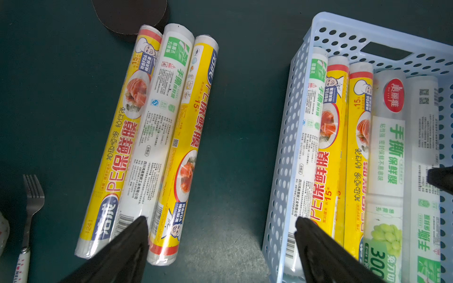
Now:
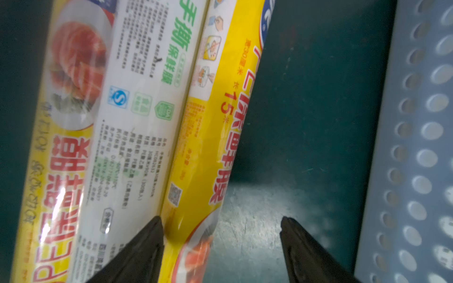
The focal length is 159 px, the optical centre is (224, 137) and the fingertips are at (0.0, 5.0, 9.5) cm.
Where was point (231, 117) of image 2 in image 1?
[198, 109]
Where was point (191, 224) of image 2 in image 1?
[182, 155]
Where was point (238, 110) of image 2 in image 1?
[200, 107]
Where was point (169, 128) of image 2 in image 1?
[173, 115]
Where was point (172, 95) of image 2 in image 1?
[174, 102]
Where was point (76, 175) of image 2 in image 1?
[130, 138]
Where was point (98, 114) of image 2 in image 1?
[145, 109]
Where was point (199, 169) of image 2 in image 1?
[185, 130]
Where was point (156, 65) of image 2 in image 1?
[169, 91]
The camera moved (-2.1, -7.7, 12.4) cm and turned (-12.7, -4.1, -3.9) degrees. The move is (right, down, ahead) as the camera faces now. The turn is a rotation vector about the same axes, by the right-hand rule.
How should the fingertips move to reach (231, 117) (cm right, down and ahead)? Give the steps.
Match in image 1: (198, 109)
Lens distortion: small
With the camera's turn undone = (198, 109) rotated by (12.7, 4.1, 3.9) degrees = (212, 70)
Parallax in y = 70 - 117 = -47 px
Pixels from centre = 70 - 137 = -67 px
Depth = (focal length * move down - pixels from centre * move ahead) / parallax = (159 * (-7.7) - (-67) * 12.4) / (-47) = (-1224.3 - (-830.8)) / (-47) = -393.5 / (-47) = 8.4 cm
Right of the camera = (x - centre x) * depth / focal length = (231 - 224) * 8.4 / 159 = 0.4 cm
Down from the camera = (y - centre y) * depth / focal length = (117 - 137) * 8.4 / 159 = -1.1 cm
From the fingertips = (right, down, depth) - fingertips = (0.4, -1.1, 8.4) - (0.0, 5.0, 9.5) = (0.4, -6.1, -1.1) cm
Is that point where the fingertips would close? no
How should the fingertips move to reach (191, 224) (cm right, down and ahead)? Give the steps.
Match in image 1: (182, 155)
Lens distortion: small
With the camera's turn undone = (182, 155) rotated by (12.7, 4.1, 3.9) degrees = (194, 117)
Parallax in y = 117 - 224 = -107 px
Pixels from centre = 117 - 137 = -20 px
Depth = (focal length * move down - pixels from centre * move ahead) / parallax = (159 * (-7.7) - (-20) * 12.4) / (-107) = (-1224.3 - (-248)) / (-107) = -976.3 / (-107) = 9.1 cm
Right of the camera ~ -1.9 cm
Down from the camera ~ 4.7 cm
From the fingertips = (right, down, depth) - fingertips = (-1.9, 4.7, 9.1) - (0.0, 5.0, 9.5) = (-1.9, -0.3, -0.4) cm
Is that point where the fingertips would close? yes
